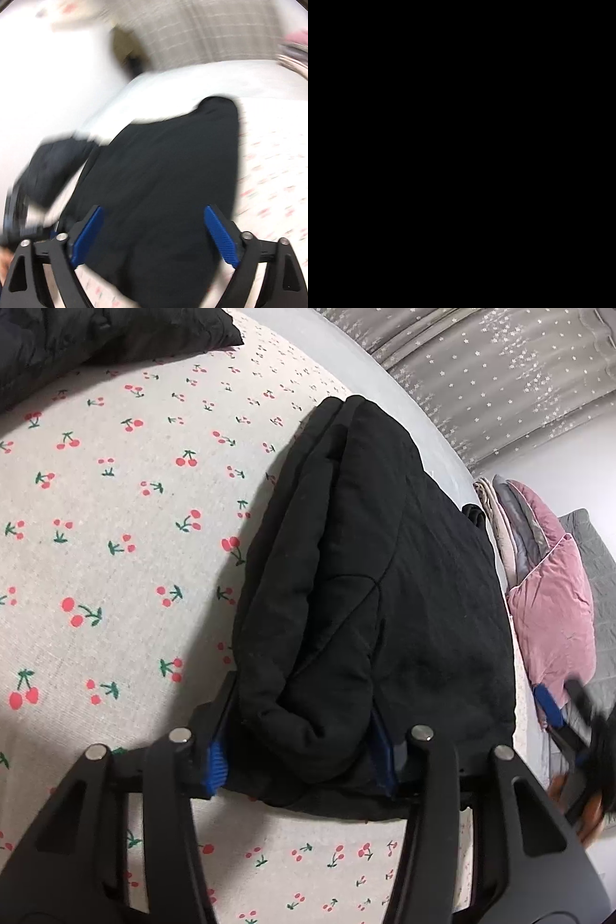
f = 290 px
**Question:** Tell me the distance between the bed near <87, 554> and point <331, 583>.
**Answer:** Roughly 4.4 inches in a straight line.

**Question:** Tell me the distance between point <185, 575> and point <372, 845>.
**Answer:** Roughly 8.7 inches in a straight line.

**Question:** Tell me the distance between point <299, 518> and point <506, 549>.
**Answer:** Roughly 43.6 inches in a straight line.

